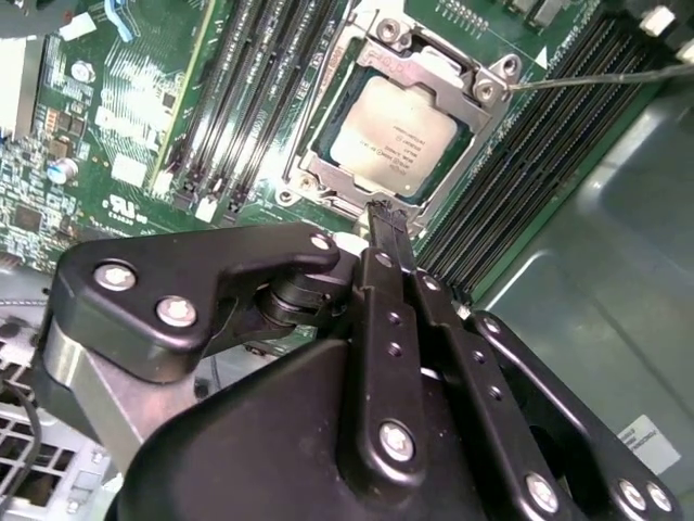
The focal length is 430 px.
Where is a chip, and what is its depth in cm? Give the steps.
Pixel: (394, 138)
Edge pixels: (362, 186), (423, 89)
Apparent size = √((423 - 362)² + (186 - 89)²) = 115 px
True size ≈ 4.7 cm
Depth = focal length × true size / apparent size = 430 × 4.7 / 115 = 17.6 cm
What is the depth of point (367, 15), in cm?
15.9
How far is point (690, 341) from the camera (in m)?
0.134
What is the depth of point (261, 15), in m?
0.157
